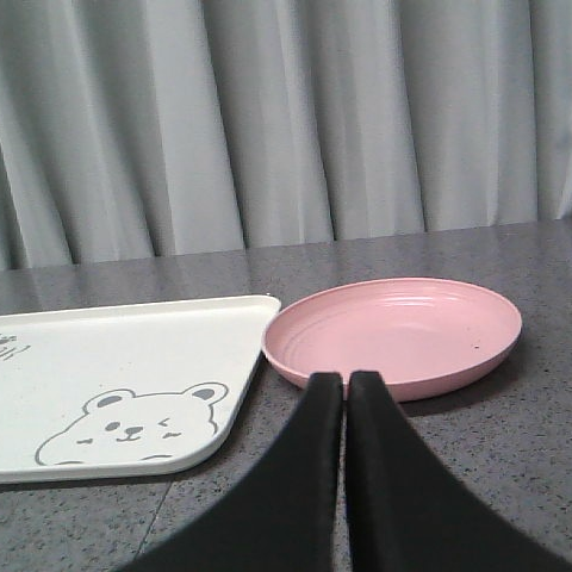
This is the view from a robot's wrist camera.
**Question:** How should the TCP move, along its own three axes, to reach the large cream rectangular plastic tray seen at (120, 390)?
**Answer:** Left 167 mm, down 176 mm and forward 285 mm

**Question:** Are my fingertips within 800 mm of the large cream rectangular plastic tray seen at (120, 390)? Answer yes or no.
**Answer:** Yes

